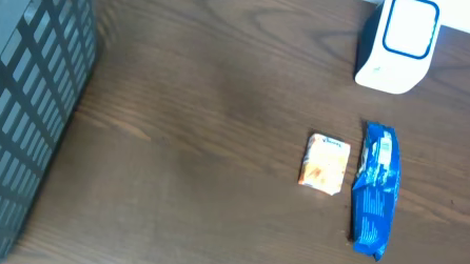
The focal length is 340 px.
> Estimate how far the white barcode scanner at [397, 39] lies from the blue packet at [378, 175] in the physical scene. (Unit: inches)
7.7
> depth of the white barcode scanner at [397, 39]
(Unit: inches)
19.0
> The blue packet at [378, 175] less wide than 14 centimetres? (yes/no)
Yes
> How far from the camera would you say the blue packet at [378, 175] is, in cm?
47.2
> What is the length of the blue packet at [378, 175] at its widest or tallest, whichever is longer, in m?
0.184
